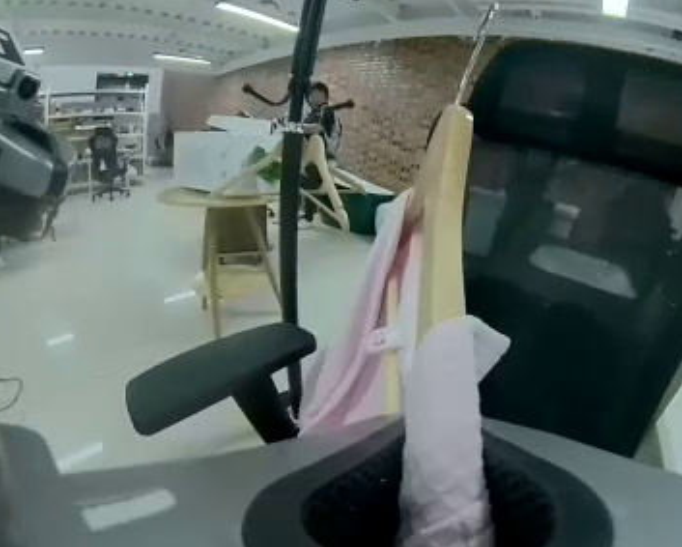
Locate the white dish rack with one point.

not in the image

What is the depth value of the spot at pixel (638, 366)? A rough figure will do.

roughly 0.24 metres

So how far away from us is the spot at pixel (219, 64) in this picture? A rough figure will do.

roughly 6.24 metres

Between the coat rack near (296, 142) and the spot at pixel (681, 86), what's closest to the camera?

the spot at pixel (681, 86)

Locate a black chair with one point.

(597, 258)

